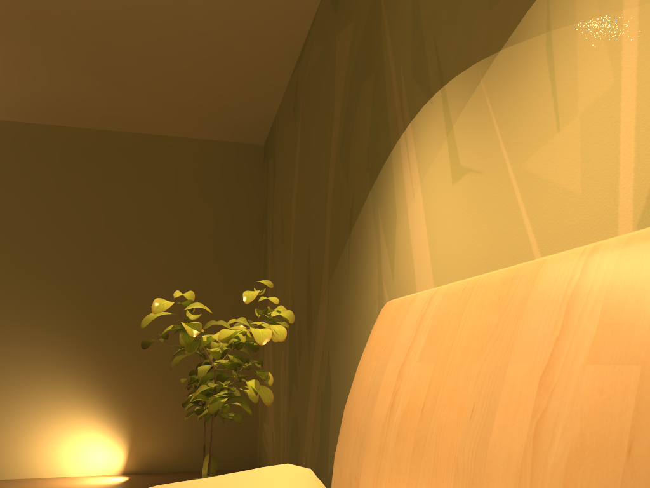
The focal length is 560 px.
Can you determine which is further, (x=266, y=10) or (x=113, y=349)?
(x=113, y=349)

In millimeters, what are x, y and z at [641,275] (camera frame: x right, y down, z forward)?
(332, 33, 591)

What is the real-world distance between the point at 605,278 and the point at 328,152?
5.83 ft

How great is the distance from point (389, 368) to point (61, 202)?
11.4ft

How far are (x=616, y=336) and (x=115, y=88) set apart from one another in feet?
11.5

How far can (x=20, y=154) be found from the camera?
3.97m

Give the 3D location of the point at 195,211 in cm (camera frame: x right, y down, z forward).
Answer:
(-96, -24, 419)

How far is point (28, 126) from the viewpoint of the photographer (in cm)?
402

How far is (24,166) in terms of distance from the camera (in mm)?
3958

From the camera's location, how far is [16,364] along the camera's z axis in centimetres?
370

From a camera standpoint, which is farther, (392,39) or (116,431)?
(116,431)

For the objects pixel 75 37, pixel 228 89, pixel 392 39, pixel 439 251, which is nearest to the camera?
pixel 439 251

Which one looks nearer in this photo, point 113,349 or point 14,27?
point 14,27

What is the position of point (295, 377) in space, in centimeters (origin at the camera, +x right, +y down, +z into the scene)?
(-15, 66, 277)

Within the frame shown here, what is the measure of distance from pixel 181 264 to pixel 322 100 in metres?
2.05

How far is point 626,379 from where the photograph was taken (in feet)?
1.79

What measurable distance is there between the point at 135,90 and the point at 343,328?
2361mm

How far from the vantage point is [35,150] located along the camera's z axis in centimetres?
400

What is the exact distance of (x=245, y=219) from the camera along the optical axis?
14.0 feet

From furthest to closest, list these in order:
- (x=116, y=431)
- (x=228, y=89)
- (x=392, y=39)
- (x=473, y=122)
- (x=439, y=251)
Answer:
(x=116, y=431)
(x=228, y=89)
(x=392, y=39)
(x=439, y=251)
(x=473, y=122)

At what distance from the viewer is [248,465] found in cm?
394

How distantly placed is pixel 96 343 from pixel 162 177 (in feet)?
4.16

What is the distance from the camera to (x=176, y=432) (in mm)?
3864
